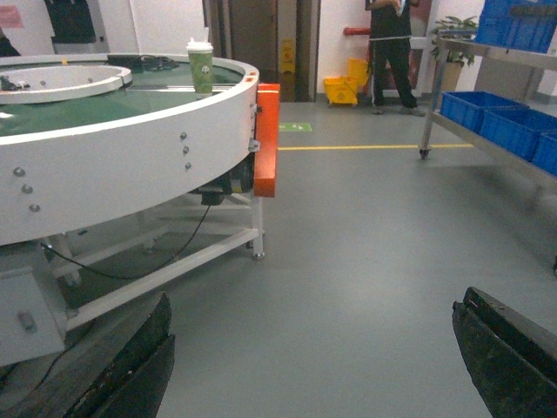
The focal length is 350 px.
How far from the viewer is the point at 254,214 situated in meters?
1.650

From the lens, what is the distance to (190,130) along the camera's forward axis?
0.991m

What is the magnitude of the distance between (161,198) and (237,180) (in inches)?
16.93

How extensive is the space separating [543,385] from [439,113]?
2912mm

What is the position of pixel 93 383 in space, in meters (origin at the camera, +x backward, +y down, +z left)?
(-0.067, 0.032, 0.037)

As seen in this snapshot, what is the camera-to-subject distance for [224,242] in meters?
1.598

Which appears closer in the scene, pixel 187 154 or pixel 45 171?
pixel 45 171

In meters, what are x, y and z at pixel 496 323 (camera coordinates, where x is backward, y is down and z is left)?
(-0.084, 0.025, -0.050)

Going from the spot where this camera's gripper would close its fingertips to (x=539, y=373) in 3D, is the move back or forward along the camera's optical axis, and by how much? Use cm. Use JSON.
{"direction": "back", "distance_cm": 2.7}

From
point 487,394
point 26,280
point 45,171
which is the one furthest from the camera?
point 26,280

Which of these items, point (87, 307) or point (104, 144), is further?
point (87, 307)

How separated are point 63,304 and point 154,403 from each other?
130.1 cm

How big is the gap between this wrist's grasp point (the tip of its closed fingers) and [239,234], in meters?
1.565

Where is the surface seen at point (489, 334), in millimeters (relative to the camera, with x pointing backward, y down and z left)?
(-87, 29, -50)

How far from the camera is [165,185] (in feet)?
3.245

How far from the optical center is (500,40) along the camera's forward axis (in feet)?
7.098

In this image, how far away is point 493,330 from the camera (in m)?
0.085

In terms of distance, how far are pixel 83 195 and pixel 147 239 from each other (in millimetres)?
843

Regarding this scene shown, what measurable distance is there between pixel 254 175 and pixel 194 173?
1.127 feet

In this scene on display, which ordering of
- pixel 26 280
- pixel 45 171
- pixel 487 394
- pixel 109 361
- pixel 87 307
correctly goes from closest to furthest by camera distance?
pixel 109 361
pixel 487 394
pixel 45 171
pixel 26 280
pixel 87 307

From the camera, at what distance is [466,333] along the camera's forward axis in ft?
0.324

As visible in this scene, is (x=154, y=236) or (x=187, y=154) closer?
(x=187, y=154)

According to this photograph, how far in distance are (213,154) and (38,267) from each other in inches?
23.54

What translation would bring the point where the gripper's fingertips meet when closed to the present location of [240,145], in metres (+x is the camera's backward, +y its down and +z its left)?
(-1.134, -0.275, 0.168)

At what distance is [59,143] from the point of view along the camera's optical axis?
30.67 inches

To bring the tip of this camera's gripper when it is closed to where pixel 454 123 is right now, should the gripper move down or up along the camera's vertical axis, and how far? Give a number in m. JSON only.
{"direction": "up", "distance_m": 0.683}

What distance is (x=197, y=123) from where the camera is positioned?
1.008 meters
